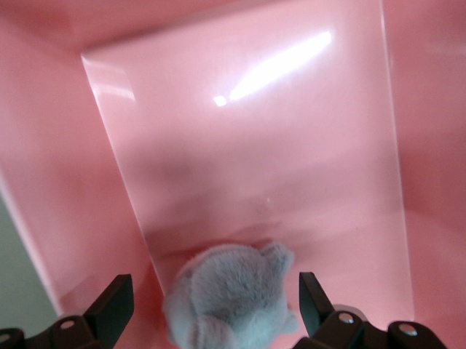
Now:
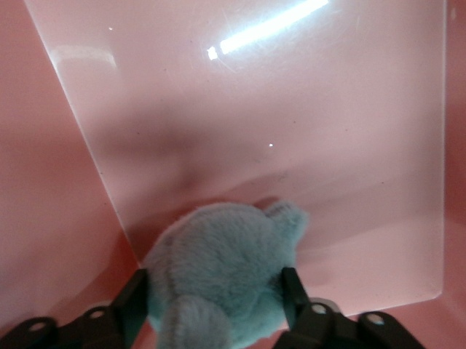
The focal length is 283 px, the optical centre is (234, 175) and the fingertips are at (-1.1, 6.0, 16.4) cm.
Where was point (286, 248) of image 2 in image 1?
[276, 279]
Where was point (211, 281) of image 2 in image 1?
[221, 304]
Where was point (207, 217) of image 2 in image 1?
[217, 257]
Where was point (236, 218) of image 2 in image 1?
[239, 257]
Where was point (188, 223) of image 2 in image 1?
[203, 261]
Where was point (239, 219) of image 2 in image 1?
[241, 258]
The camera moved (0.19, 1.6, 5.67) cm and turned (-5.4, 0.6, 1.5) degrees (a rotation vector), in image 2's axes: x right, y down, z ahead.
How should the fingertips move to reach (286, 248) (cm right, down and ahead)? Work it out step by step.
In image 1: (276, 279)
Lens distortion: small
With the camera's turn undone = (276, 279) rotated by (5.4, -0.6, -1.5) degrees = (274, 248)
Parallax in x = 274 - 286 = -12 px
Pixels from centre = 274 - 234 = 40 px
Depth = (focal length * move right - pixels from centre * move ahead) / parallax = (283 * 0.19 - 40 * 5.67) / (-12) = (53.77 - 226.8) / (-12) = -173.03 / (-12) = 14.4 cm
Right of the camera = (x - centre x) * depth / focal length = (286 - 234) * 14.4 / 283 = 2.6 cm
Down from the camera = (y - centre y) * depth / focal length = (248 - 175) * 14.4 / 283 = 3.7 cm
From the fingertips = (right, down, depth) - fingertips = (2.6, 3.7, 14.4) - (-1.1, 6.0, 16.4) = (3.7, -2.3, -2.0) cm
Would closing now pinch that exact spot? no
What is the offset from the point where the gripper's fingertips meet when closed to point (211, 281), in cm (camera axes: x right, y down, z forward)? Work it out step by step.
In image 1: (221, 304)
Lens distortion: small
With the camera's turn undone = (221, 304) rotated by (5.4, -0.6, -1.5) degrees = (221, 273)
Parallax in x = 221 - 211 = 10 px
Pixels from centre = 221 - 234 = -13 px
Depth = (focal length * move right - pixels from centre * move ahead) / parallax = (283 * 0.19 - (-13) * 5.67) / 10 = (53.77 - (-73.71)) / 10 = 127.48 / 10 = 12.7 cm
Right of the camera = (x - centre x) * depth / focal length = (211 - 234) * 12.7 / 283 = -1.0 cm
Down from the camera = (y - centre y) * depth / focal length = (281 - 175) * 12.7 / 283 = 4.8 cm
From the fingertips = (right, down, depth) - fingertips = (-1.0, 4.8, 12.7) - (-1.1, 6.0, 16.4) = (0.1, -1.2, -3.7) cm
Would closing now pinch that exact spot? maybe
